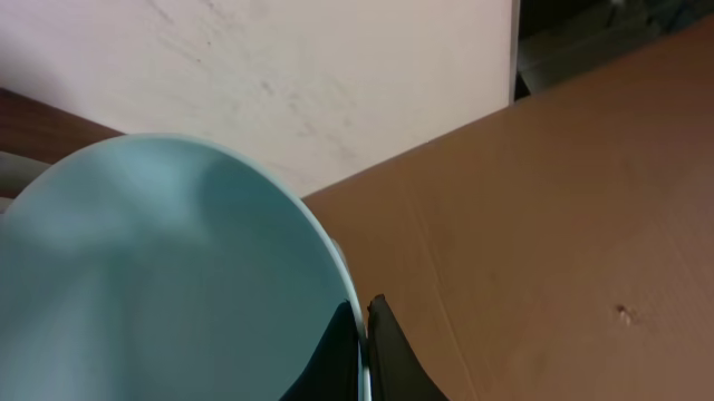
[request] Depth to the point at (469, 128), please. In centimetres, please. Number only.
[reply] 52
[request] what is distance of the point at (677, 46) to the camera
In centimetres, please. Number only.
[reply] 45
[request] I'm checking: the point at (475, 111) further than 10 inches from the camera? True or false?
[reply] True.
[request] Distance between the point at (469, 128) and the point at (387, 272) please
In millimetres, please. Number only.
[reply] 240
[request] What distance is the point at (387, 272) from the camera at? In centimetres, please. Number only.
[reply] 53
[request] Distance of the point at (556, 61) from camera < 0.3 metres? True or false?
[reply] False.
